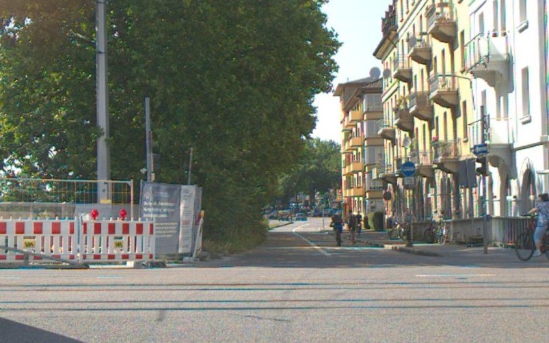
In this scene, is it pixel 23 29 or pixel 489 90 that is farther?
pixel 489 90

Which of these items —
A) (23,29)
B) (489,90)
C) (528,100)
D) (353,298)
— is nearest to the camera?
(353,298)

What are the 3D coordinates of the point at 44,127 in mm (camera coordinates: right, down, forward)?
(-7291, -1328, 34682)

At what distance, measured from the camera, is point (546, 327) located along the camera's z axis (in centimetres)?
1163

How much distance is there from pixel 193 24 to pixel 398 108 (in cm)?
4614

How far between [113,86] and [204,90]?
4214 mm

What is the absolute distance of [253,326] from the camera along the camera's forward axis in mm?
11609

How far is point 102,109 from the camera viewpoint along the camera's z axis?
34.1 metres

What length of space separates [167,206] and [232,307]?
14338 millimetres

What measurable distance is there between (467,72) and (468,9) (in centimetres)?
303

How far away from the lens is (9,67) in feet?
112

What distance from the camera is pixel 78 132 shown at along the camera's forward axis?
34.4m

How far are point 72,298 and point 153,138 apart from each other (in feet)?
54.8

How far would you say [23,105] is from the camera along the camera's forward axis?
34855 millimetres

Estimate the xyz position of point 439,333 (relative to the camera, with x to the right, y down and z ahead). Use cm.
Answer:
(166, 155, 1124)

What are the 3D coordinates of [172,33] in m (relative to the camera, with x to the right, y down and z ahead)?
(-3.35, -4.32, 36.29)

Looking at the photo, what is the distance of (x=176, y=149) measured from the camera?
34.1 meters

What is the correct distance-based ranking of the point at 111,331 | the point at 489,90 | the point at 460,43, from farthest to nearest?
the point at 460,43
the point at 489,90
the point at 111,331

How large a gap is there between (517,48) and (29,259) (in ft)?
85.3

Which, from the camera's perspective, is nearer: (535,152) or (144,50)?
(144,50)

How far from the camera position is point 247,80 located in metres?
37.1

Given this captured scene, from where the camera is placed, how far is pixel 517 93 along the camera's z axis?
44.6 metres
